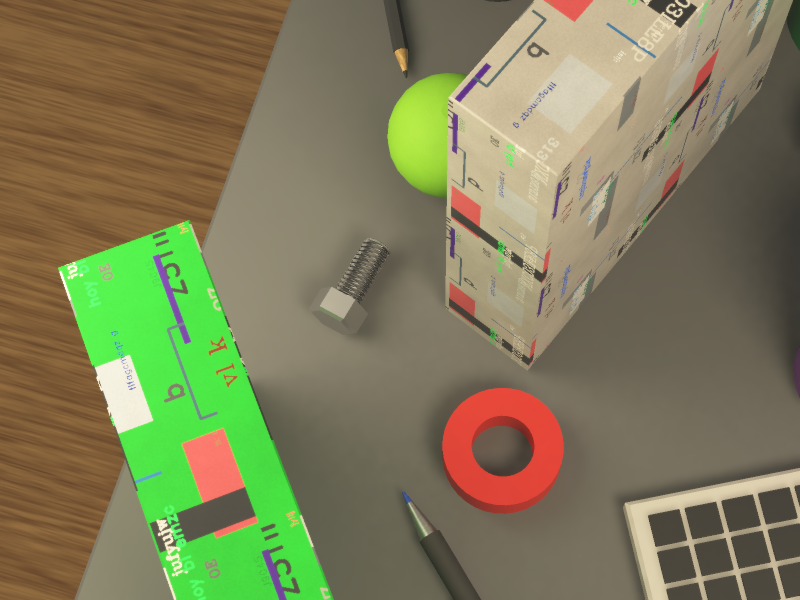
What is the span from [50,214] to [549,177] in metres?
1.107

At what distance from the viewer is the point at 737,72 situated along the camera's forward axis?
0.939 metres

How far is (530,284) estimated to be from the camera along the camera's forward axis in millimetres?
869

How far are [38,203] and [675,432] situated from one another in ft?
3.160

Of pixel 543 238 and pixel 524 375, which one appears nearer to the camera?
pixel 543 238

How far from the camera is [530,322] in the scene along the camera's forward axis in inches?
35.99

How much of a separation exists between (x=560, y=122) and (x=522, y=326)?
7.84 inches

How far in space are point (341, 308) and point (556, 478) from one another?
0.464ft

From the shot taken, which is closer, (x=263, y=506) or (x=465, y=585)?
(x=263, y=506)

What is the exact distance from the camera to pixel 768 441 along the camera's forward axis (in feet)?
3.180

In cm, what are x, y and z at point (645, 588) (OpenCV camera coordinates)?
(12.2, 14.4, 93.3)

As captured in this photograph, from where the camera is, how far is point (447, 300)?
98.1cm

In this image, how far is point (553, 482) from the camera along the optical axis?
955 mm

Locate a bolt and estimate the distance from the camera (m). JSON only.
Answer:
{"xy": [350, 290], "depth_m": 0.980}

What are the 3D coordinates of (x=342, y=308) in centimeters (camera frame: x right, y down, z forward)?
(-3.0, 0.4, 97.1)

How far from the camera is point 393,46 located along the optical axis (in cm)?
104.3

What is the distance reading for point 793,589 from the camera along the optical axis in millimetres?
926
